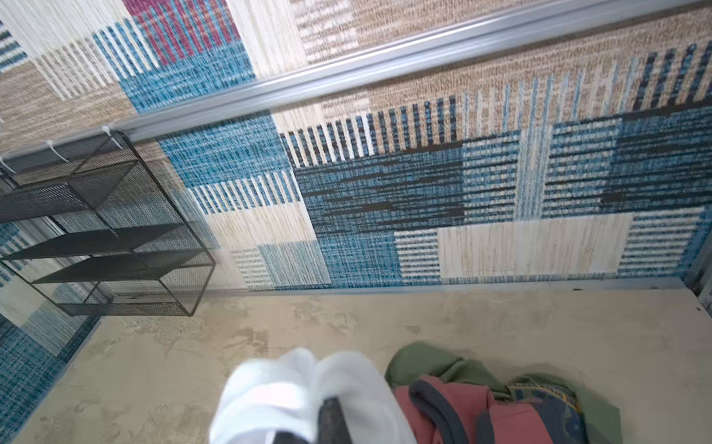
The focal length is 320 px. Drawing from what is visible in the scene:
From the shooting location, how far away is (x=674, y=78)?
1.318 ft

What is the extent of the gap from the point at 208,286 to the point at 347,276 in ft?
1.11

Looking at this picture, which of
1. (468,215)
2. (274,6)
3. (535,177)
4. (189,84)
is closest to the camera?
(274,6)

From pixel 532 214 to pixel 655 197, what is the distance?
0.14 m

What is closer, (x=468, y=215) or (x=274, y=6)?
(x=274, y=6)

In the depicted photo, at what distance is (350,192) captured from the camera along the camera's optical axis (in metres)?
0.54

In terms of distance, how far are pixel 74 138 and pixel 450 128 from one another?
0.58m

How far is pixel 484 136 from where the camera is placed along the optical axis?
461 mm

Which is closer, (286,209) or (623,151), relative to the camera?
(623,151)

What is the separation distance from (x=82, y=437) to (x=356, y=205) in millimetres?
618

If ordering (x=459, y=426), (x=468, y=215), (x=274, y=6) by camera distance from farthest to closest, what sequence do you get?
(x=468, y=215)
(x=274, y=6)
(x=459, y=426)

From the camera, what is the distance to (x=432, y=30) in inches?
14.35

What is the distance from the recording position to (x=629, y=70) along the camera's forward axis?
0.40 m

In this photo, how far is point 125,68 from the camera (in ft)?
1.39

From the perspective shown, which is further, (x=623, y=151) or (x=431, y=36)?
(x=623, y=151)

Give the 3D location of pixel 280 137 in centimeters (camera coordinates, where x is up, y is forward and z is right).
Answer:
(12.1, 48.3, -11.8)

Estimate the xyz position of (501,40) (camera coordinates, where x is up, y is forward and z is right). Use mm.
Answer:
(173, 354, 143)

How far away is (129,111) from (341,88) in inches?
13.68

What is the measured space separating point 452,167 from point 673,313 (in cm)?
34.3

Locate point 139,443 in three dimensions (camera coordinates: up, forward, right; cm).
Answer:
(-34.2, 48.6, -35.6)

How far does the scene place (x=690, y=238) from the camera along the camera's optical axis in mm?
521

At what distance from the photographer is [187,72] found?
42.2 centimetres

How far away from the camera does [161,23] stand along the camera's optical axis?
0.38m
